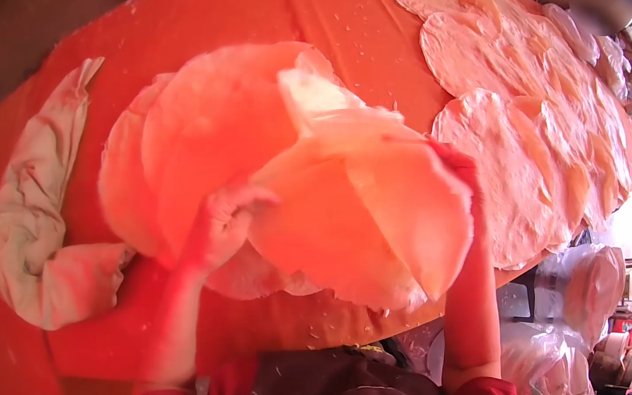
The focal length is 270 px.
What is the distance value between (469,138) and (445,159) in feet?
0.931

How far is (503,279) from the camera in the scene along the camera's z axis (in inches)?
16.57

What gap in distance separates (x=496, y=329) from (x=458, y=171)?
0.197 metres

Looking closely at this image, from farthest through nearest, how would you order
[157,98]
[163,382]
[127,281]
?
[157,98] > [127,281] > [163,382]

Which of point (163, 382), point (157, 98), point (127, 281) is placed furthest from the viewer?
point (157, 98)

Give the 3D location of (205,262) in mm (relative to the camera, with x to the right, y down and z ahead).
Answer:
(-108, 64, 246)

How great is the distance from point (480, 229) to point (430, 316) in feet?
0.740

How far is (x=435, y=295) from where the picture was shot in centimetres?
25.0

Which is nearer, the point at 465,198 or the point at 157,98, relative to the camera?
the point at 465,198

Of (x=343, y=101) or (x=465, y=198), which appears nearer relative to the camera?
(x=465, y=198)

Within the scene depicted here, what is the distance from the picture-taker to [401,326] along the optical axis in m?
0.390

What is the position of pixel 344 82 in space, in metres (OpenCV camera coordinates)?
(0.056, -0.212, 0.469)

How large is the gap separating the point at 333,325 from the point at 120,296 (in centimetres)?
34.9

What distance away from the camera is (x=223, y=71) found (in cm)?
45.0

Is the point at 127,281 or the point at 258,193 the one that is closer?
the point at 258,193

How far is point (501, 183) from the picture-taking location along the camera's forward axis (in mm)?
449

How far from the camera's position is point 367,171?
0.964ft

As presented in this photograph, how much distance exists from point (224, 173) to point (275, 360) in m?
0.280

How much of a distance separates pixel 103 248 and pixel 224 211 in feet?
0.825

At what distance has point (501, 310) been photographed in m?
1.132

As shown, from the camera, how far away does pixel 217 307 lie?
1.215 ft

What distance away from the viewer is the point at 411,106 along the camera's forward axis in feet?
1.546

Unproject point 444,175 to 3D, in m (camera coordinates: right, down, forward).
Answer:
(0.126, -0.023, 0.245)
